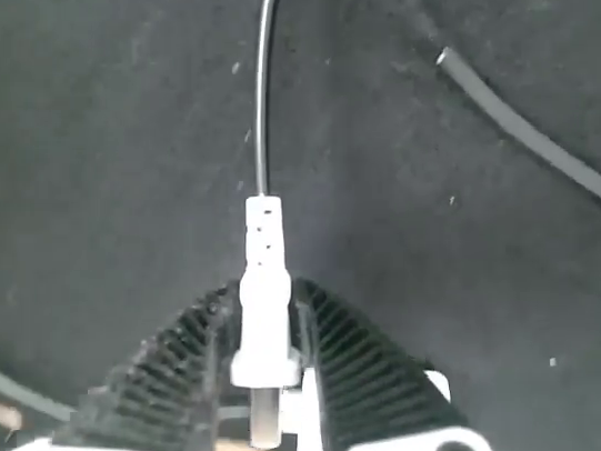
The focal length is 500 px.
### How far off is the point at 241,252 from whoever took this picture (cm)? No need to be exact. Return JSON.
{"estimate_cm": 16}

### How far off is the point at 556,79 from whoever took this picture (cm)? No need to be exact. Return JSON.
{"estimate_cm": 13}

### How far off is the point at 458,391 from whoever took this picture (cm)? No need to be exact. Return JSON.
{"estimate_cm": 17}

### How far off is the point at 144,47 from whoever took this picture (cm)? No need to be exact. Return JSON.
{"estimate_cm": 13}

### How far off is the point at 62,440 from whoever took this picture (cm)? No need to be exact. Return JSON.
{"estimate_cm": 8}

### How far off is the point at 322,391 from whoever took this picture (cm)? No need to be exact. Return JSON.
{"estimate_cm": 9}

